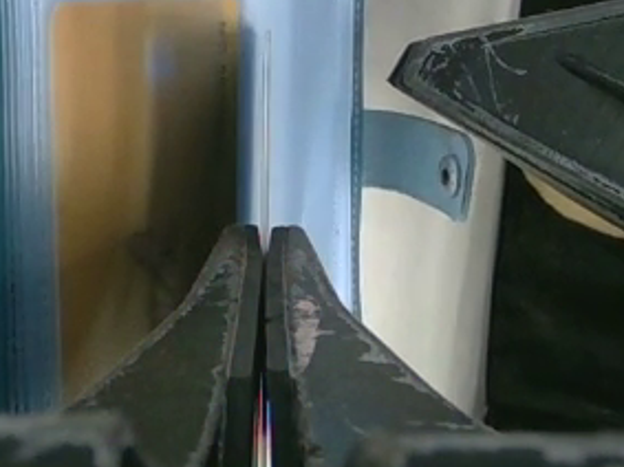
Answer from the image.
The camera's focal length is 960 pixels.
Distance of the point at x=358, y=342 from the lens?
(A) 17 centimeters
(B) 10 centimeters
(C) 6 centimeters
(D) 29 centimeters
B
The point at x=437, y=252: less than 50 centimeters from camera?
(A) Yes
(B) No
A
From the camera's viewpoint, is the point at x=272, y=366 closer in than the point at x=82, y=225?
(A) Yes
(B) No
A
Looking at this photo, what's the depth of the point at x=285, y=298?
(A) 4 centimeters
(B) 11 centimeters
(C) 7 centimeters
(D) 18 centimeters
B
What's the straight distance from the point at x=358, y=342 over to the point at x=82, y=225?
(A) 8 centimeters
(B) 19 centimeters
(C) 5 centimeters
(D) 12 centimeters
C
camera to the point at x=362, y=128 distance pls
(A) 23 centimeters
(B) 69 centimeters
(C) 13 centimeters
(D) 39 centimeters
A
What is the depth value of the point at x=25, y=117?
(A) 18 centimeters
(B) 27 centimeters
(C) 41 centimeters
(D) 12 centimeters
D
